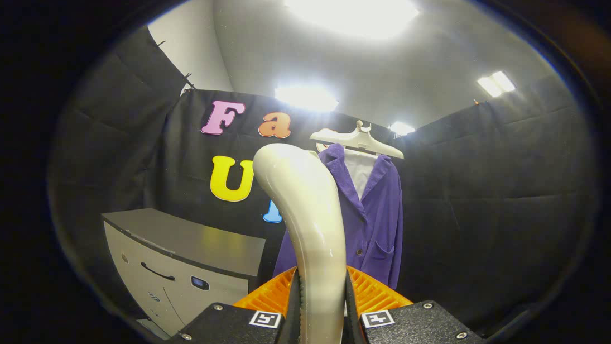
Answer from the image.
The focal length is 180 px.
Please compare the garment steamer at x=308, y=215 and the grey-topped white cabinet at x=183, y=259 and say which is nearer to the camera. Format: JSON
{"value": "garment steamer"}
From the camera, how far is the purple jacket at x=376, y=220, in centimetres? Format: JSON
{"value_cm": 53}
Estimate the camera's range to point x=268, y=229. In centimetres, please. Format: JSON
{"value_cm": 101}
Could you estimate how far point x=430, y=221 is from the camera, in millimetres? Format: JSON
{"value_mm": 769}
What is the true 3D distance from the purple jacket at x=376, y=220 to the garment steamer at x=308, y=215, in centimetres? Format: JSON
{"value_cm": 49}
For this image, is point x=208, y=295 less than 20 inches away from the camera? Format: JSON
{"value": true}
